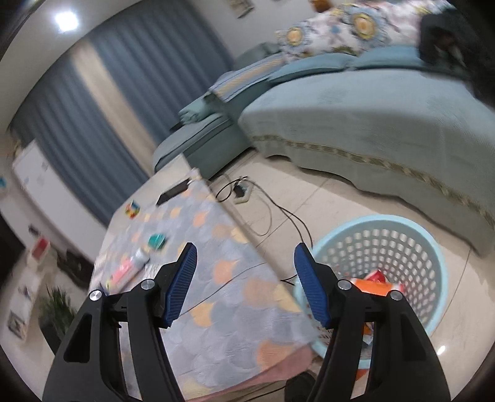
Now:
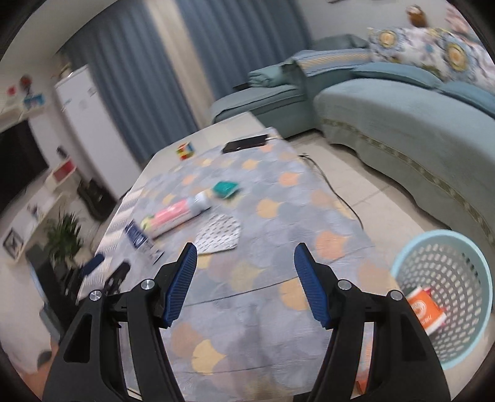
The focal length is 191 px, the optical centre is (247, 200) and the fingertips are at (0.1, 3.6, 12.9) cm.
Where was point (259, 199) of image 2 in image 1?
[179, 244]
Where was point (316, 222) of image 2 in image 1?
[214, 254]
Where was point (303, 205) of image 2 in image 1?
[207, 241]
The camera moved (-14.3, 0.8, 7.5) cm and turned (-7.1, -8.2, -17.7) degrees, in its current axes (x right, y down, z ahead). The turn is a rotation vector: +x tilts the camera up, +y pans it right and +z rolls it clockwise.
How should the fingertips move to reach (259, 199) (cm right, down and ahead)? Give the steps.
Match in image 1: (179, 244)
Lens distortion: too large to triangulate
Depth ≈ 39.0 cm
Right of the camera = (x − centre x) × depth / focal length = (259 − 247) × 39.0 / 191 = 2.5 cm
Down from the camera = (y − centre y) × depth / focal length = (199 − 200) × 39.0 / 191 = -0.2 cm
Offset = (right, down, depth) − fingertips = (2.5, -0.2, 39.0) − (0.1, 3.6, 12.9) = (2.4, -3.8, 26.1) cm
Between the fingers? no
